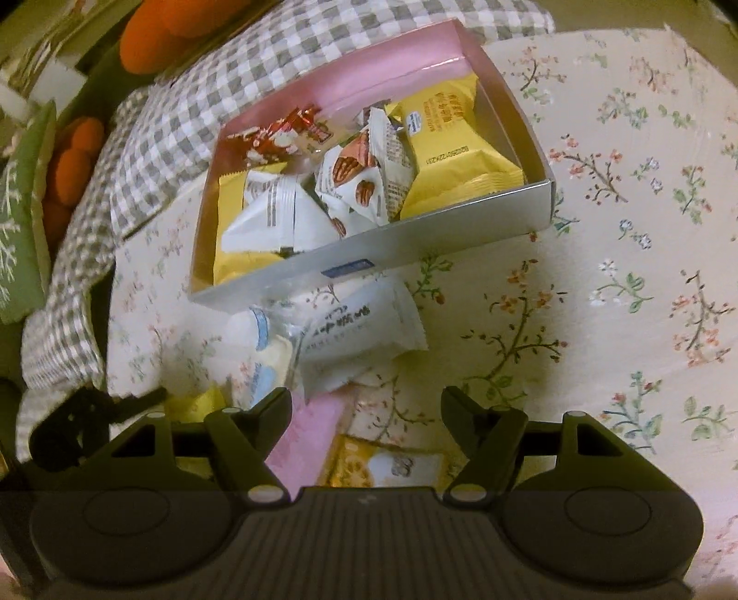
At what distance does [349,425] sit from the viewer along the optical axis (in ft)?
0.664

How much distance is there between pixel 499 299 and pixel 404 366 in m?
0.066

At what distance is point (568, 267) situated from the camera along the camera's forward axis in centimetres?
16.7

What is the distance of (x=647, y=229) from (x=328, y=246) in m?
0.193

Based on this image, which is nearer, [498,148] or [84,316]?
[498,148]

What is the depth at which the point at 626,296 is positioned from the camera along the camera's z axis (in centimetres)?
14.8

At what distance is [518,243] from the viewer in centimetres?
18.3

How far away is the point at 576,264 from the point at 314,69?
28.6 centimetres

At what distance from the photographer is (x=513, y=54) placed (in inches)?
8.60

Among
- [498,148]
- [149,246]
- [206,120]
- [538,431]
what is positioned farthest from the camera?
[149,246]

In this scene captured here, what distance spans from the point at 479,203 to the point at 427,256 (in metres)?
0.055

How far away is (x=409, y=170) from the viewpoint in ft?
0.637

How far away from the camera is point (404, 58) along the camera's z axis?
24.3cm

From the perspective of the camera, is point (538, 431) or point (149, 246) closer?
point (538, 431)

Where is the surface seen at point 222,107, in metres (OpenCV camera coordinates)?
(-0.153, -0.221, 0.296)

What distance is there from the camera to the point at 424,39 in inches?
8.77

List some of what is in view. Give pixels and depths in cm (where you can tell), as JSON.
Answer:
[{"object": "grey checked cushion", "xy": [152, 153], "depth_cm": 32.9}, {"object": "floral cloth", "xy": [622, 230], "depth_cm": 15.6}, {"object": "orange plush toy", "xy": [175, 23]}, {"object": "pink-lined silver box", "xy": [415, 240], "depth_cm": 18.4}, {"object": "green cushion", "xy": [23, 221]}, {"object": "white packet", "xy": [364, 333], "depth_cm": 17.7}]

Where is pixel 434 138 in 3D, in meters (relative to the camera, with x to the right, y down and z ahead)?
(0.038, -0.096, 0.168)
